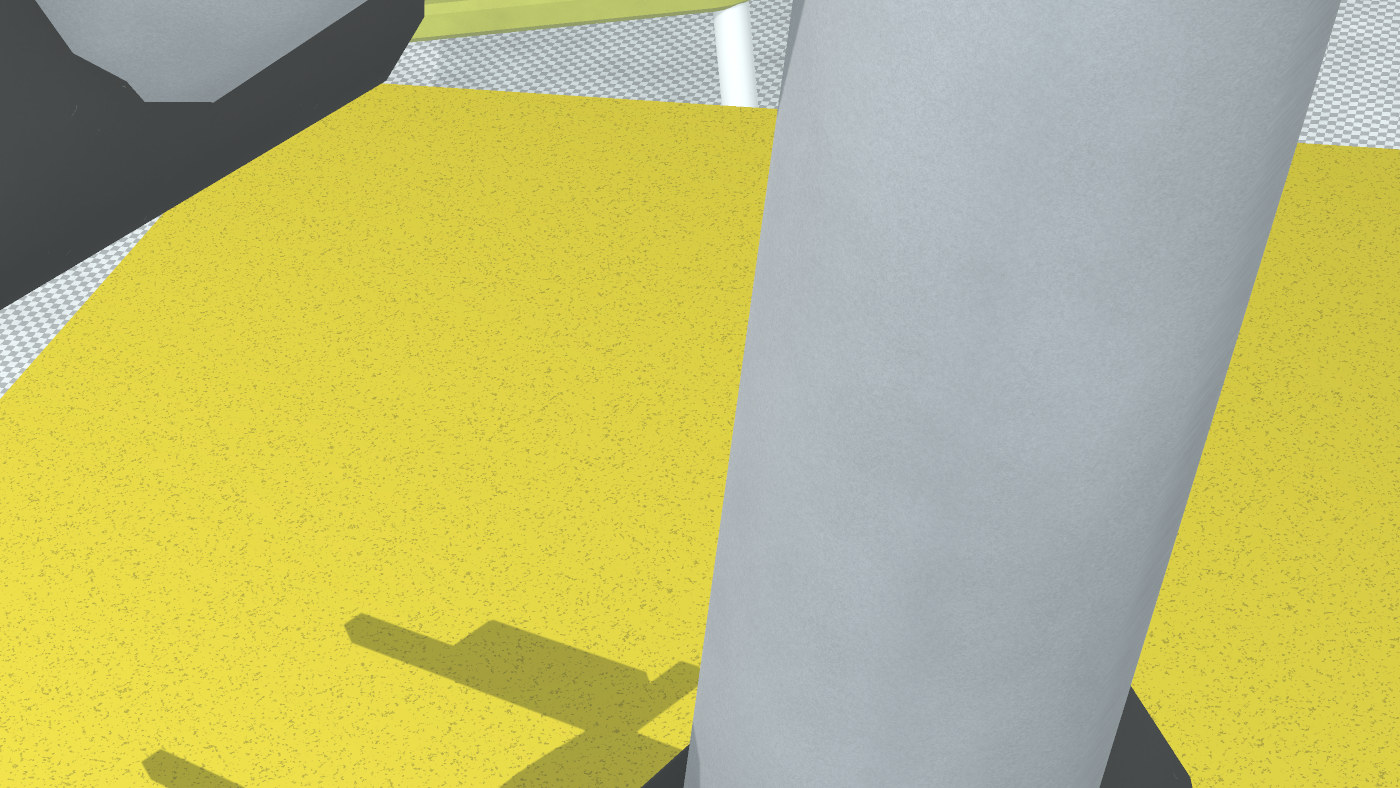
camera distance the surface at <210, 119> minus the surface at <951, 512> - 64 millimetres.
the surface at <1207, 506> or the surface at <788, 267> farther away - The surface at <1207, 506>.
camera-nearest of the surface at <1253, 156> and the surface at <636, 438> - The surface at <1253, 156>.
